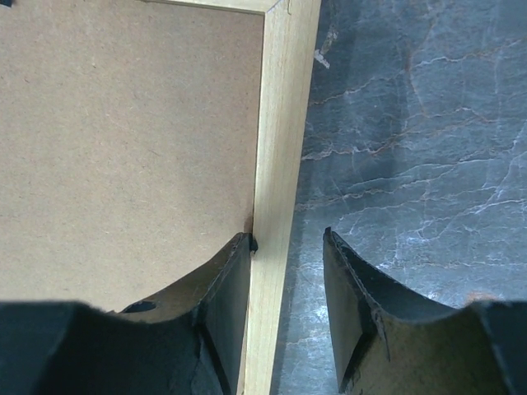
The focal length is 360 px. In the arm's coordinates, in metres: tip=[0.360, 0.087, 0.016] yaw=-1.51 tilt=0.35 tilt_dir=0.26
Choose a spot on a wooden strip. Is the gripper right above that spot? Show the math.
Wooden strip: pixel (291, 73)
Going straight down, the gripper lands at: (287, 233)
Offset right in the picture ≈ 0.002 m
Offset up in the picture ≈ 0.066 m
Picture right, in the arm's axes = (cos(yaw), sin(yaw)) = (cos(-1.51), sin(-1.51)) = (0.061, -0.998)
Picture up, in the arm's axes = (-sin(yaw), cos(yaw)) = (0.998, 0.061)
Move = offset right * picture right + offset up * picture up = 0.002 * (0.061, -0.998) + 0.066 * (0.998, 0.061) = (0.066, 0.002) m
Goal = tip + move = (0.360, 0.087) + (0.066, 0.002) = (0.426, 0.089) m
Length of the move = sqrt(0.066^2 + 0.002^2) = 0.066 m
Lined up (within 0.02 m)? 0.066 >= 0.02, so no
